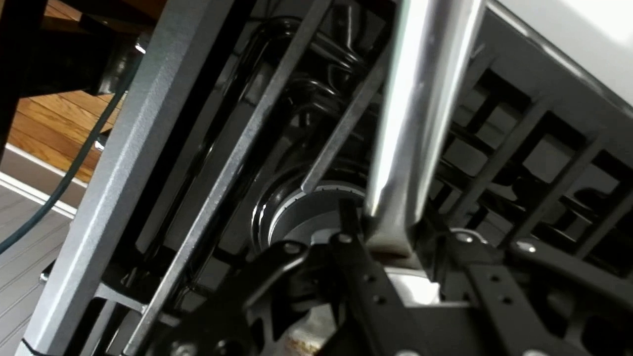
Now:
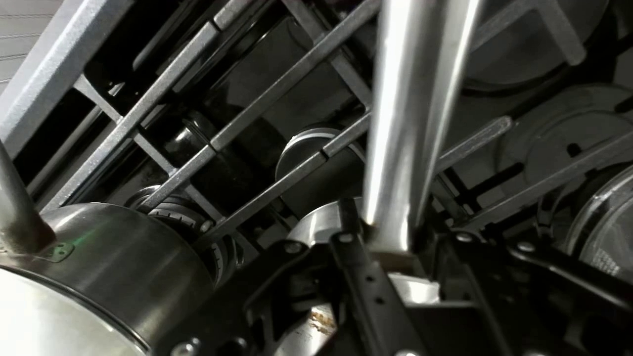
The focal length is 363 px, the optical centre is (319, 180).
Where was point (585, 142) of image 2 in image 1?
hidden
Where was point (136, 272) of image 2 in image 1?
out of view
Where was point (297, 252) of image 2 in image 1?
on the gripper
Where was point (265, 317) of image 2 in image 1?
on the gripper
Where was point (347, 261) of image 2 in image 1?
on the gripper
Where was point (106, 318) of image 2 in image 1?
out of view
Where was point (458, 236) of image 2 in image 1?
on the gripper
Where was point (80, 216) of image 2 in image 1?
out of view
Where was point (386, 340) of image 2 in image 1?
on the gripper
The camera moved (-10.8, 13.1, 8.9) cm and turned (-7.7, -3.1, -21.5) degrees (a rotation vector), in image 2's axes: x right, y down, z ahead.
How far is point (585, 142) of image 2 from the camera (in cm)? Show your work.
In image 1: hidden, so can't triangulate
Depth by eye ~ 33.6 cm
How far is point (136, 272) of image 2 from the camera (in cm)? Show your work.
In image 1: out of view, so can't triangulate
Depth by eye ~ 23.1 cm
